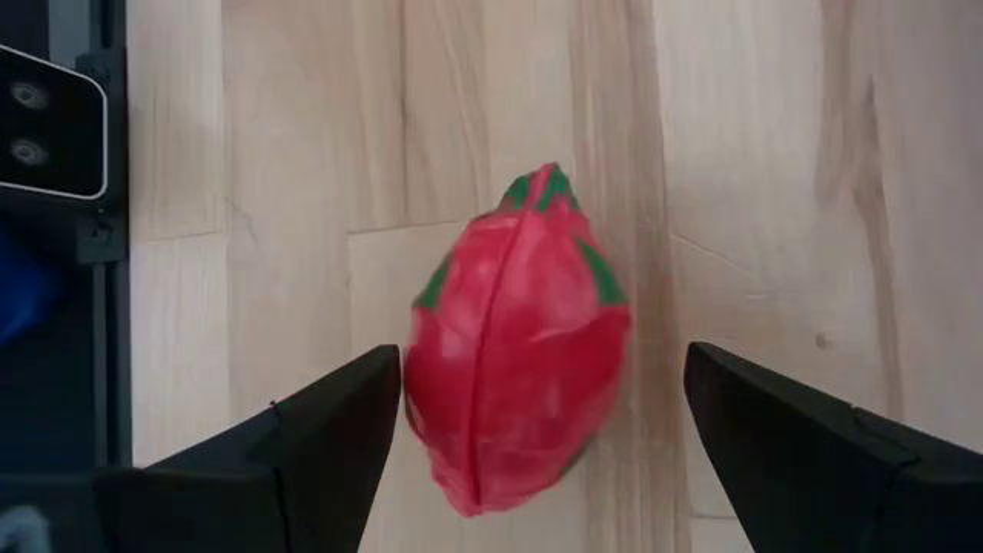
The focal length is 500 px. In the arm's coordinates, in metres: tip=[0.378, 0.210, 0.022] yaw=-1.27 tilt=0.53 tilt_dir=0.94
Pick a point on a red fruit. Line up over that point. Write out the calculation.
Red fruit: pixel (515, 361)
Spot straight below the gripper: (541, 362)
Gap right in the image ≈ 0.002 m
Gap up in the image ≈ 0.003 m
Image right, in the arm's axes = (cos(yaw), sin(yaw)) = (cos(-1.27), sin(-1.27)) = (0.296, -0.955)
Image up, in the arm's axes = (-sin(yaw), cos(yaw)) = (0.955, 0.296)
Move = gap right × image right + gap up × image up = 0.002 × (0.296, -0.955) + 0.003 × (0.955, 0.296) = (0.003, -0.001) m
Target = tip + move = (0.378, 0.210) + (0.003, -0.001) = (0.381, 0.209) m
Length of the move = √(0.003² + (-0.001)²) = 0.003 m
Lined up already (within 0.02 m)? 0.003 < 0.02, so yes
